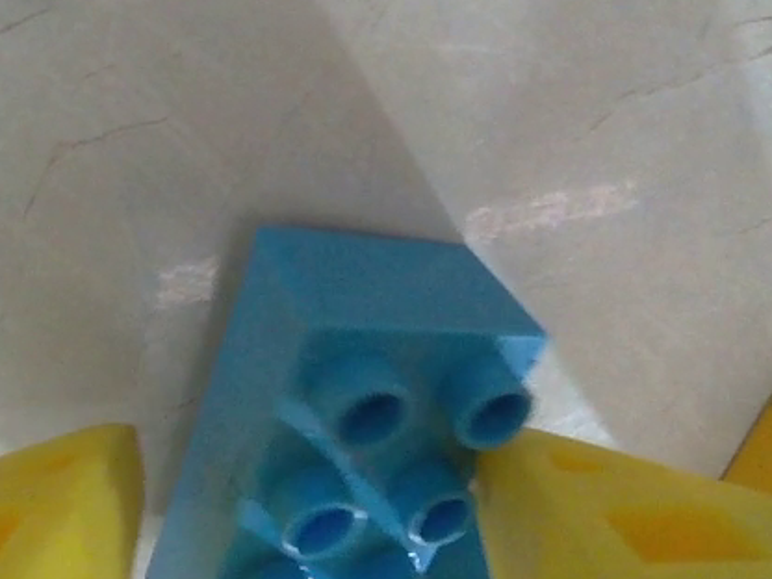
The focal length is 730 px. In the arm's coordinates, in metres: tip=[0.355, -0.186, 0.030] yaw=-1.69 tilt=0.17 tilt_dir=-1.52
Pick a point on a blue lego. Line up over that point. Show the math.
Blue lego: at (353, 316)
Going straight down, the gripper lands at: (311, 461)
Offset right in the image: about 0.003 m
Offset up in the image: about 0.028 m
Image right, in the arm's axes = (cos(yaw), sin(yaw)) = (cos(-1.69), sin(-1.69)) = (-0.119, -0.993)
Image up, in the arm's axes = (-sin(yaw), cos(yaw)) = (0.993, -0.119)
Move = offset right * image right + offset up * image up = 0.003 * (-0.119, -0.993) + 0.028 * (0.993, -0.119) = (0.027, -0.006) m
Target = tip + move = (0.355, -0.186) + (0.027, -0.006) = (0.382, -0.192) m
Length of the move = sqrt(0.027^2 + (-0.006)^2) = 0.028 m
Lined up to begin with (within 0.02 m)? 0.028 >= 0.02, so no
